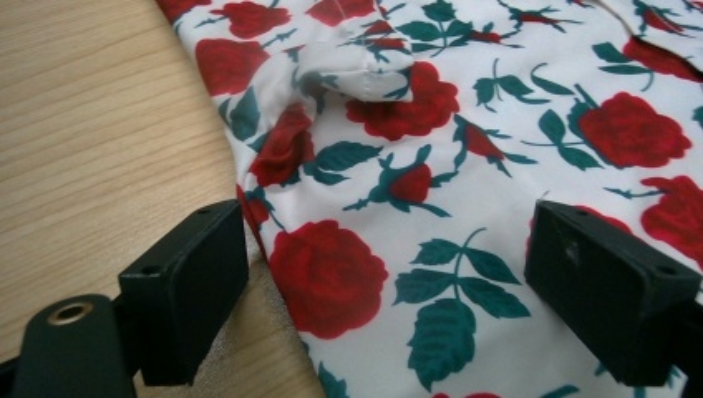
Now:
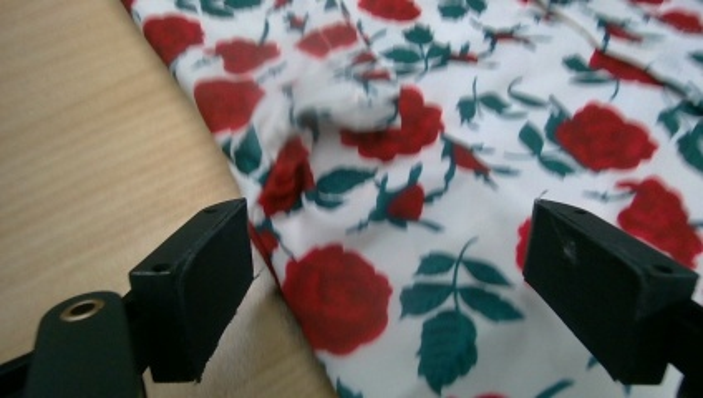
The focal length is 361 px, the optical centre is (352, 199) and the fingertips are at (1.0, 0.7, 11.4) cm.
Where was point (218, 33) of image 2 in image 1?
out of view
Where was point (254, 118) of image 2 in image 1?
[254, 81]
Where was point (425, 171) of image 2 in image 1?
[433, 153]
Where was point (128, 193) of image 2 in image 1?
[119, 153]
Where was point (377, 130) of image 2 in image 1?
[385, 99]
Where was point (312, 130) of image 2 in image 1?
[316, 100]
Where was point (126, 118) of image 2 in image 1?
[126, 76]
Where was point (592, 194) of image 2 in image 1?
[614, 191]
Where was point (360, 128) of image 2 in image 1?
[367, 96]
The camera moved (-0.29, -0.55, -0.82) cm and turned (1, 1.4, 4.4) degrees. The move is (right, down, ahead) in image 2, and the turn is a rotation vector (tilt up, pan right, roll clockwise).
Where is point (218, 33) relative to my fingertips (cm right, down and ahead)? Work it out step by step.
In image 1: out of view, so can't triangulate
Depth ~ 16.5 cm
Right of the camera = (x - centre x) * depth / focal length = (218 - 352) * 16.5 / 361 = -6.1 cm
Down from the camera = (y - centre y) * depth / focal length = (33 - 199) * 16.5 / 361 = -7.6 cm
Offset = (right, down, depth) - fingertips = (-6.1, -7.6, 16.5) - (1.0, 0.7, 11.4) = (-7.1, -8.3, 5.1) cm
Would closing now pinch that exact spot? no
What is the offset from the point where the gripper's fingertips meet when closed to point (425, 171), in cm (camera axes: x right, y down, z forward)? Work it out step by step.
In image 1: (433, 153)
Lens distortion: small
With the camera's turn undone = (433, 153) rotated by (-1, -1.4, -4.4) degrees = (420, 154)
Parallax in y = 154 - 171 = -17 px
Pixels from centre = 154 - 199 = -45 px
Depth = (focal length * move down - pixels from centre * move ahead) / parallax = (361 * (-0.55) - (-45) * (-0.82)) / (-17) = (-198.55 - 36.9) / (-17) = -235.45 / (-17) = 13.8 cm
Right of the camera = (x - centre x) * depth / focal length = (425 - 352) * 13.8 / 361 = 2.8 cm
Down from the camera = (y - centre y) * depth / focal length = (171 - 199) * 13.8 / 361 = -1.1 cm
Offset = (right, down, depth) - fingertips = (2.8, -1.1, 13.8) - (1.0, 0.7, 11.4) = (1.8, -1.8, 2.4) cm
Would closing now pinch that exact spot? no
